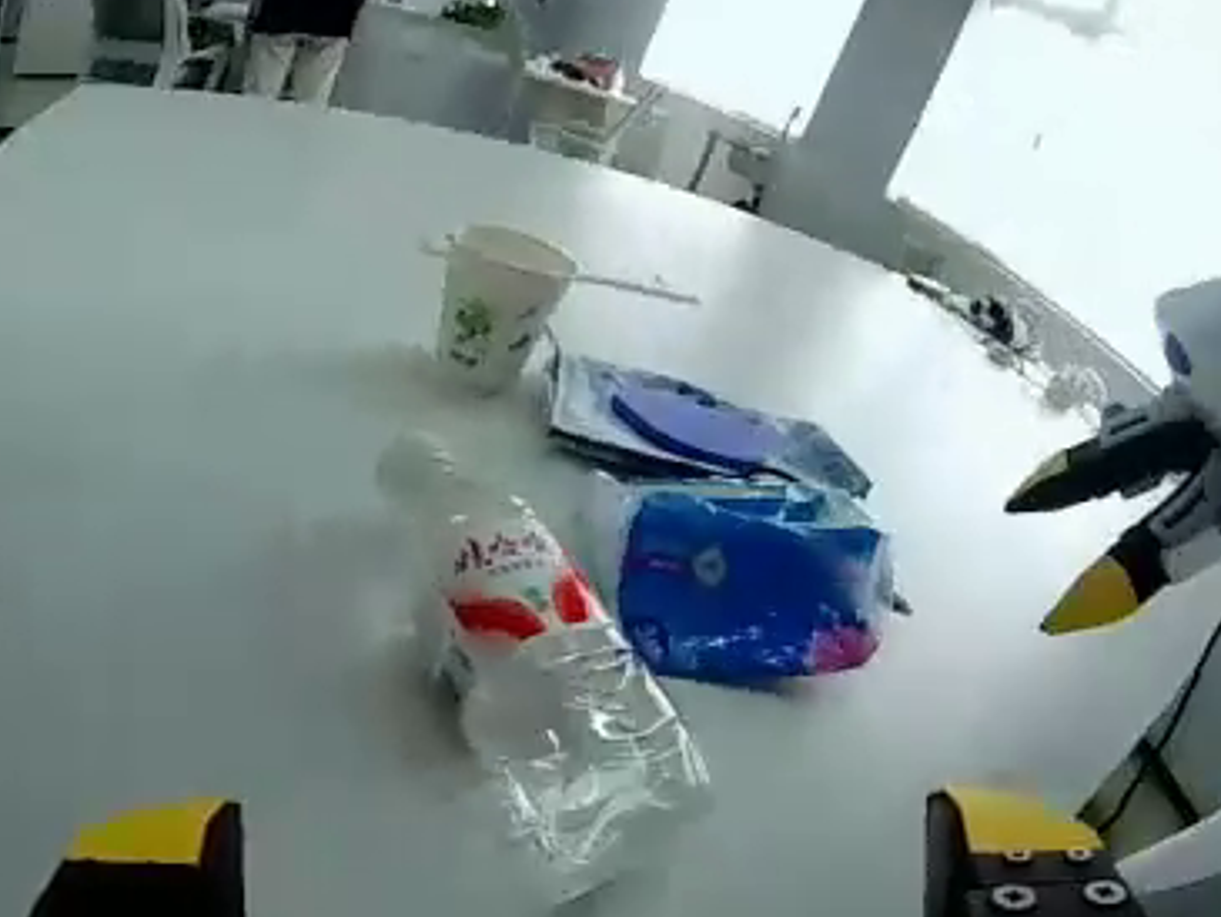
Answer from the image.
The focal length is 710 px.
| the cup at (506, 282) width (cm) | 6.2 |
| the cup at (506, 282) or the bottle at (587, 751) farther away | cup |
